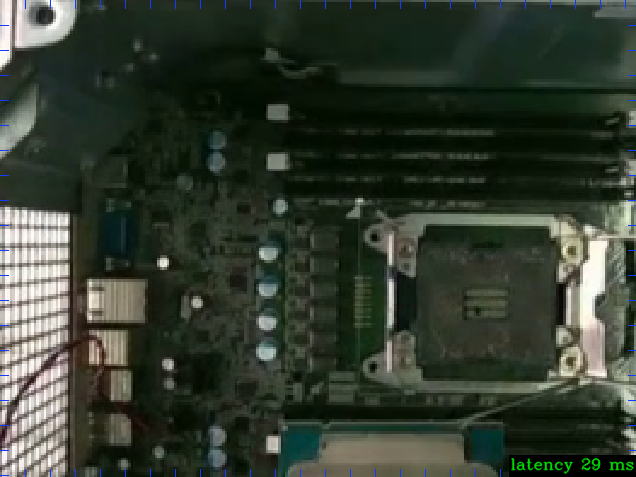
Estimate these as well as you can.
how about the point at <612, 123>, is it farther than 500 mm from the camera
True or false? false
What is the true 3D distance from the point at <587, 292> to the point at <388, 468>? about 189 mm
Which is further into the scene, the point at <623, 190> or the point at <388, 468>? the point at <623, 190>
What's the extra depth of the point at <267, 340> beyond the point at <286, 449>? about 172 mm
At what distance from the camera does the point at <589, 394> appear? about 319 mm
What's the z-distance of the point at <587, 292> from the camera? about 310 mm
